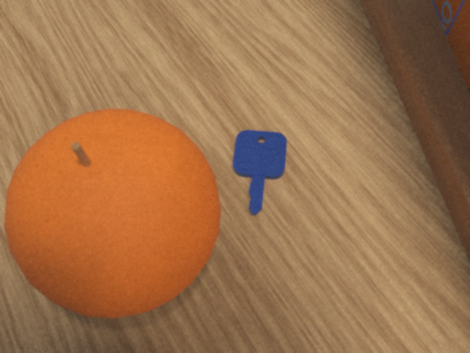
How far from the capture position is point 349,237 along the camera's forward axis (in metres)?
0.190

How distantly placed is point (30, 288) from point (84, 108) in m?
0.096

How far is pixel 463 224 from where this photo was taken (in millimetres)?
184

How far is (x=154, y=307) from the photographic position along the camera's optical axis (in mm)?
149

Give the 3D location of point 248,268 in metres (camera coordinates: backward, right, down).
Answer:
(-0.186, 0.006, 0.040)

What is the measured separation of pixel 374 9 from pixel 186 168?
16.5 centimetres

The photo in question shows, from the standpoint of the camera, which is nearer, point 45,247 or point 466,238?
point 45,247

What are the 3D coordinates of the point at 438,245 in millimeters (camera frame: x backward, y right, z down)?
(-187, 88, 30)

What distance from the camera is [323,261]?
0.186 m

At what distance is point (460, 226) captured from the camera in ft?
0.610

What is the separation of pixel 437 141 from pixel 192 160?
0.117 metres

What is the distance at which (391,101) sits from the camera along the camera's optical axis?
0.739 ft

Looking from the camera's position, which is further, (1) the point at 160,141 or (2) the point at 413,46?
(2) the point at 413,46

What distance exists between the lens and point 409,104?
0.712ft

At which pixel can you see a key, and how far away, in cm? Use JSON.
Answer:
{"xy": [259, 162], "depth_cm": 20.7}

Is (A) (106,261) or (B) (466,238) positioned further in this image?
(B) (466,238)

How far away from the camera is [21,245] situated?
0.434ft

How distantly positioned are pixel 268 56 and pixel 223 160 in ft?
0.237
